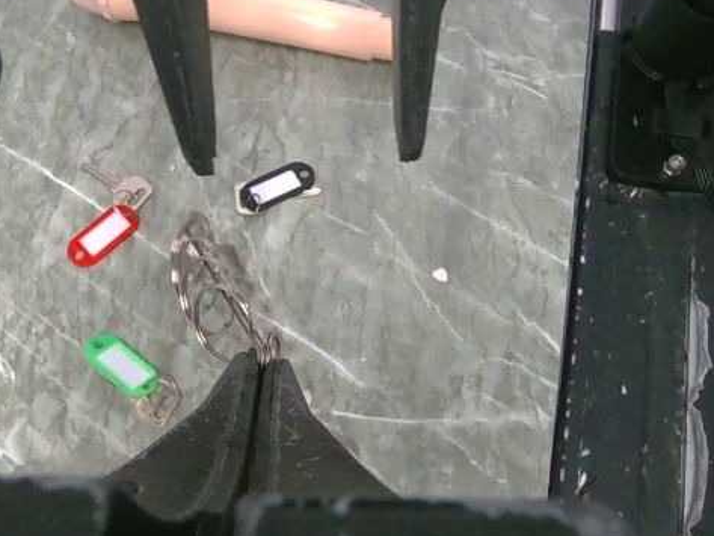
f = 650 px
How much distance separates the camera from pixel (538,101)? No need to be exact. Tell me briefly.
44 cm or so.
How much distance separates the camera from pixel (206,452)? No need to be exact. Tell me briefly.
9 cm or so.
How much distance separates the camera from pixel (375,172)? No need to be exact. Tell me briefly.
42 cm or so.
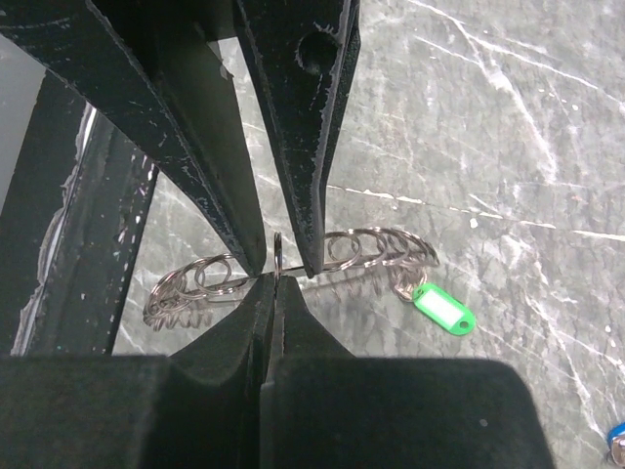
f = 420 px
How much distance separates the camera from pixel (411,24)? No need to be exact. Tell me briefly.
36 cm or so.
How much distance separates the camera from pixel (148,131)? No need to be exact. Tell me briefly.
9 cm or so.
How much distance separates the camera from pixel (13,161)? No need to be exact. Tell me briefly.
34 cm or so.
